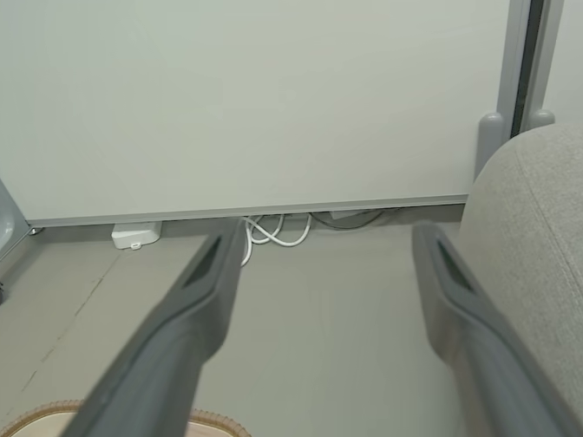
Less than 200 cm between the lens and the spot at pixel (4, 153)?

yes

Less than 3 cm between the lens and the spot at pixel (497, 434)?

no

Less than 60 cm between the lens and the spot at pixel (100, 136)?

no

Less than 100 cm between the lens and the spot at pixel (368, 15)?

yes

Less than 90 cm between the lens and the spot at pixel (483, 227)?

yes

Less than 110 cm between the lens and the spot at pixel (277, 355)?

yes

